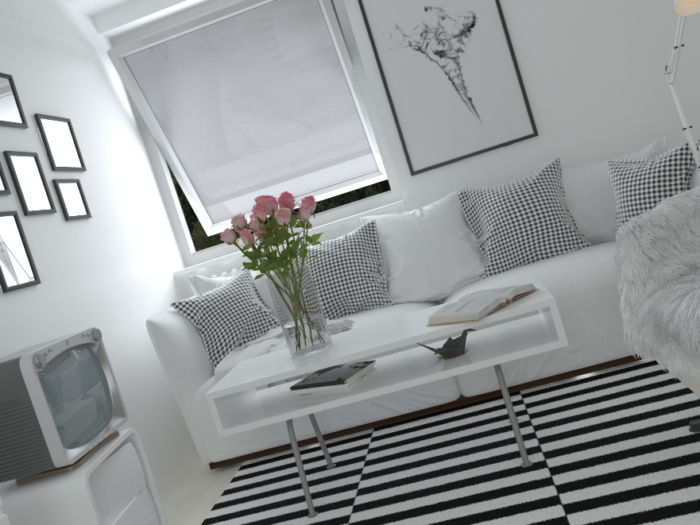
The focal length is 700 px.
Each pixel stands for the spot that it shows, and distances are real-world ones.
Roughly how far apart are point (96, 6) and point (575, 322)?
3.09 metres

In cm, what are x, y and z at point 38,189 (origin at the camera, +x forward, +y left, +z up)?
(300, 134, 31)

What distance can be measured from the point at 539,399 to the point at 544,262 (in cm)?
67

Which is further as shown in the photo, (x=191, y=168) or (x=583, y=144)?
(x=191, y=168)

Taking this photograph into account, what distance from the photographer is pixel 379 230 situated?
367 centimetres

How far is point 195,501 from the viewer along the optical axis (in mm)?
2925

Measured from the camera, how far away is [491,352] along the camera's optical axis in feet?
7.71

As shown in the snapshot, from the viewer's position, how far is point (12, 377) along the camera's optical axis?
2.02 m

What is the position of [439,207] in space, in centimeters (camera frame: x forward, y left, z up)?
(358, -45, 28)

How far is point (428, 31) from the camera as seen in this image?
3877mm

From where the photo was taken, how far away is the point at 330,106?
4257mm

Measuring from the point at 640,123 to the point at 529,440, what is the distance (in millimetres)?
2107

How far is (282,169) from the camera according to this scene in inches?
177

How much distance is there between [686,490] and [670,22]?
9.00ft

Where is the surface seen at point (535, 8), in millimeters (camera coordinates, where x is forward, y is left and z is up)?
(3801, -997, 1365)

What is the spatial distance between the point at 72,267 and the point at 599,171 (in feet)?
8.16

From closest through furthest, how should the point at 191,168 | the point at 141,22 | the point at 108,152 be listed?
the point at 108,152 → the point at 141,22 → the point at 191,168

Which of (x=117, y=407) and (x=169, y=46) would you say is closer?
(x=117, y=407)

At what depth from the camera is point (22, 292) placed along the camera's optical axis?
2.71 m

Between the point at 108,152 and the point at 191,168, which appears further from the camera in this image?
the point at 191,168

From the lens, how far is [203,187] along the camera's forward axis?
4545 millimetres

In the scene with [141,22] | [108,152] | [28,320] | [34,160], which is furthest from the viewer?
[141,22]

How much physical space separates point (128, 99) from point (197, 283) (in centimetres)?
138
